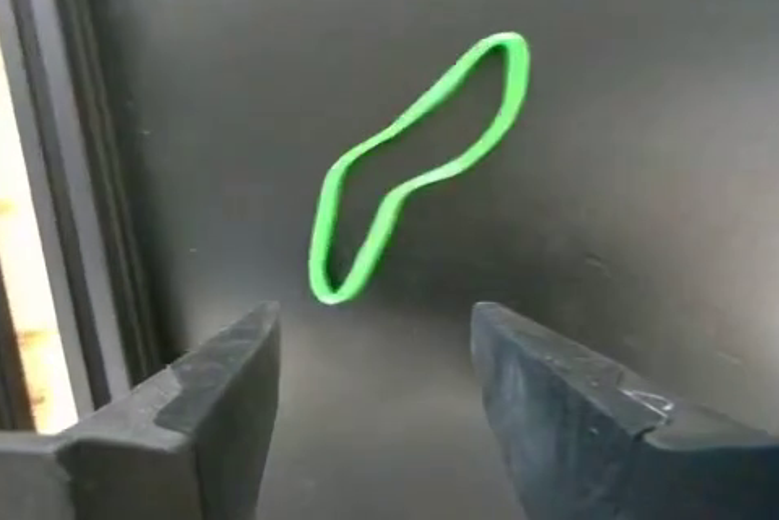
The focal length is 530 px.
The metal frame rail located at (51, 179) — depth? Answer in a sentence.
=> The camera is separated from the metal frame rail located at (51, 179) by 0.154 m.
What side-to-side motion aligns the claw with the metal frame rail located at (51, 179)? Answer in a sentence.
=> The lateral offset of the metal frame rail located at (51, 179) from the gripper fingertips is 0.093 m to the left.
